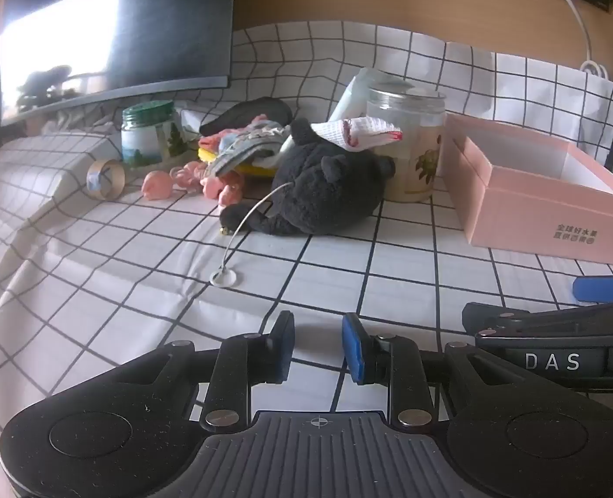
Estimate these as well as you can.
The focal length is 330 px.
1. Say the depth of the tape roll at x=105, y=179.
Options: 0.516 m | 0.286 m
0.286 m
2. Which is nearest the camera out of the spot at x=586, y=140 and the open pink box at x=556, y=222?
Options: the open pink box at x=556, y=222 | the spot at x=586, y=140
the open pink box at x=556, y=222
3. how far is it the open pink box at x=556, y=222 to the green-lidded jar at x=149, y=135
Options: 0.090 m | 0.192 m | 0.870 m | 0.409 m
0.409 m
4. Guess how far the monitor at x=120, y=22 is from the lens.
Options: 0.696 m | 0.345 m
0.345 m
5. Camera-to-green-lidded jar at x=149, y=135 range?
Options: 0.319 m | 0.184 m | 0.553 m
0.319 m
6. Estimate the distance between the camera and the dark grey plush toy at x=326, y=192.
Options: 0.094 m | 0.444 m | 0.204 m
0.204 m
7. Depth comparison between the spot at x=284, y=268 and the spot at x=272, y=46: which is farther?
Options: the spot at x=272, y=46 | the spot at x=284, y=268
the spot at x=272, y=46
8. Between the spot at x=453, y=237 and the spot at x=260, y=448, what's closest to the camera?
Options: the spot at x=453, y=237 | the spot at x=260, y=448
the spot at x=260, y=448
